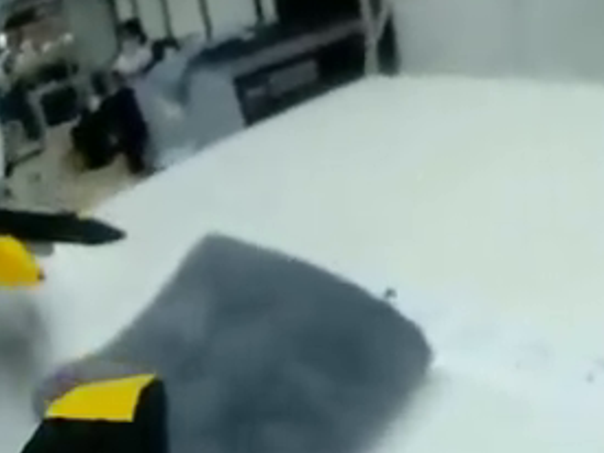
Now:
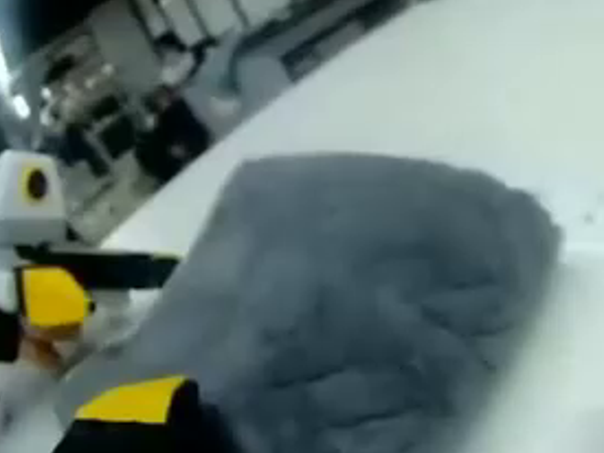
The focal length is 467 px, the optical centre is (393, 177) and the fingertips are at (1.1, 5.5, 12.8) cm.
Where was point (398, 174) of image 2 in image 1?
[330, 287]
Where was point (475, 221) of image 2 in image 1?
[377, 336]
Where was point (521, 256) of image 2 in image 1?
[403, 368]
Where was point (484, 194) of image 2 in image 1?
[388, 320]
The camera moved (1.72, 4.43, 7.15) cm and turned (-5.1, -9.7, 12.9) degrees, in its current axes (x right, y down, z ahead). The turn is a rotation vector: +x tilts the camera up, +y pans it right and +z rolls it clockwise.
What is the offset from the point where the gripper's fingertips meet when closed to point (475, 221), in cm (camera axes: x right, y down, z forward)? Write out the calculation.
Match in image 1: (377, 336)
Lens distortion: too large to triangulate
Estimated depth ≈ 18.0 cm
Right of the camera = (x − centre x) × depth / focal length = (475 − 393) × 18.0 / 467 = 3.2 cm
Down from the camera = (y − centre y) × depth / focal length = (221 − 177) × 18.0 / 467 = 1.7 cm
From the fingertips = (right, down, depth) − fingertips = (3.2, 1.7, 18.0) − (1.1, 5.5, 12.8) = (2.1, -3.8, 5.2) cm
Between the fingers? no
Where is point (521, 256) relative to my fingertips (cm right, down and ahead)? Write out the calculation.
Match in image 1: (403, 368)
Lens distortion: too large to triangulate
Estimated depth ≈ 17.5 cm
Right of the camera ≈ 5.0 cm
Down from the camera ≈ 3.0 cm
From the fingertips = (right, down, depth) − fingertips = (5.0, 3.0, 17.5) − (1.1, 5.5, 12.8) = (3.9, -2.5, 4.7) cm
Between the fingers? no
